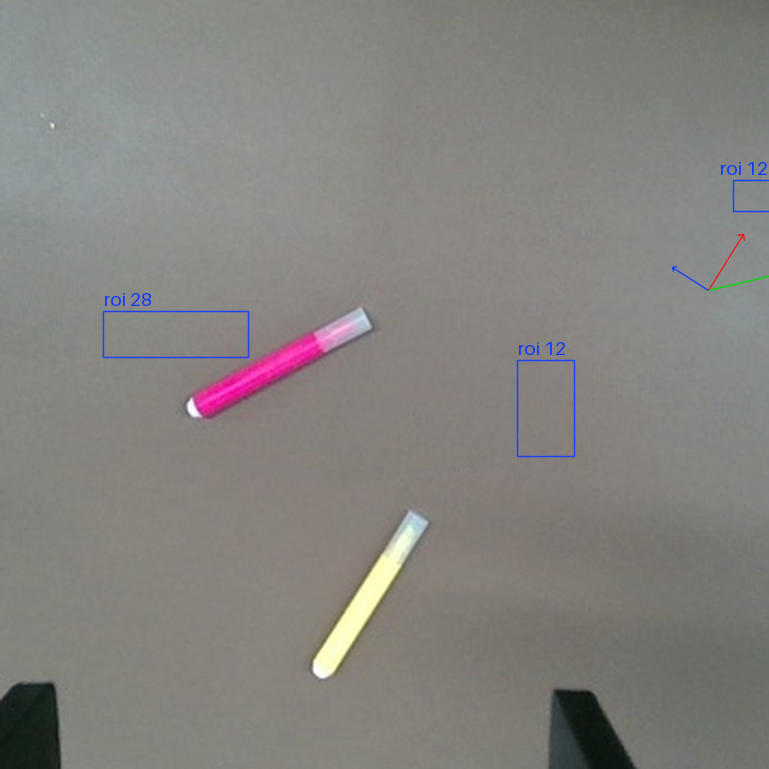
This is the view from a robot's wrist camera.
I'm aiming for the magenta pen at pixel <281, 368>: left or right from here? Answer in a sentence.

Relative to the end effector, the magenta pen at pixel <281, 368> falls on the left.

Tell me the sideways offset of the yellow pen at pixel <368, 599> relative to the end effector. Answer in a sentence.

The left/right displacement of the yellow pen at pixel <368, 599> relative to the tool tip is 15mm right.

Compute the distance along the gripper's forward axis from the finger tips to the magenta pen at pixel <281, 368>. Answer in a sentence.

Counting only the direction the gripper points, the magenta pen at pixel <281, 368> is ahead of the jaw tips by 395mm.

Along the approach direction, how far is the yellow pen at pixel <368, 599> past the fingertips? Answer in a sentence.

Along the tool axis, the yellow pen at pixel <368, 599> sits beyond the tool tip by 399mm.

